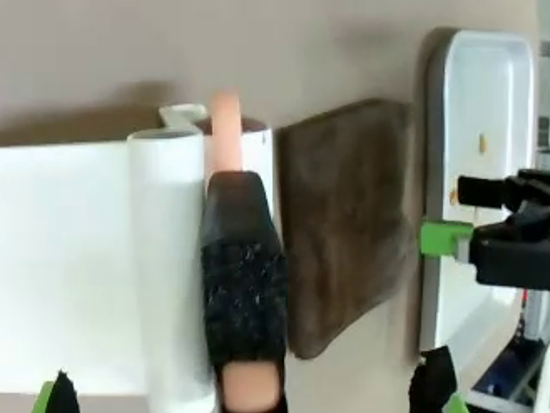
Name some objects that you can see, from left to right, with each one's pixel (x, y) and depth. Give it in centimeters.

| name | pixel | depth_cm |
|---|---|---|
| orange paper piece | [226, 154] | 24.1 |
| brown leather pouch | [350, 243] | 43.0 |
| white tray | [480, 96] | 61.8 |

